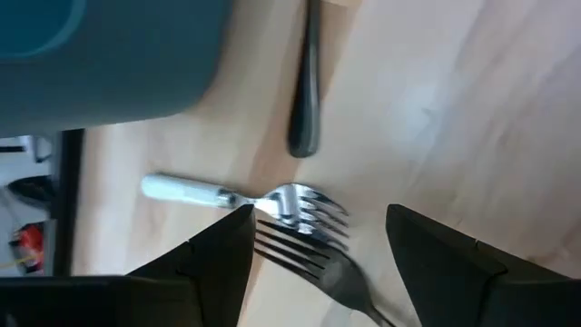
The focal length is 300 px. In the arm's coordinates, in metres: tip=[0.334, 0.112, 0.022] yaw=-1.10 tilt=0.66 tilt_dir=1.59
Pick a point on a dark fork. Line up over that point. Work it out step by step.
Dark fork: at (309, 259)
Going straight down, the gripper lands at: (351, 204)
Offset right in the image ≈ -0.023 m
Offset up in the image ≈ -0.030 m
Image right, in the arm's axes = (cos(yaw), sin(yaw)) = (cos(-1.10), sin(-1.10)) = (0.454, -0.891)
Image up, in the arm's axes = (-sin(yaw), cos(yaw)) = (0.891, 0.454)
Move = offset right * image right + offset up * image up = -0.023 * (0.454, -0.891) + (-0.030) * (0.891, 0.454) = (-0.037, 0.007) m
Goal = tip + move = (0.334, 0.112) + (-0.037, 0.007) = (0.297, 0.119) m
Length of the move = sqrt((-0.037)^2 + 0.007^2) = 0.038 m
Already lined up (within 0.02 m)? 0.038 >= 0.02, so no
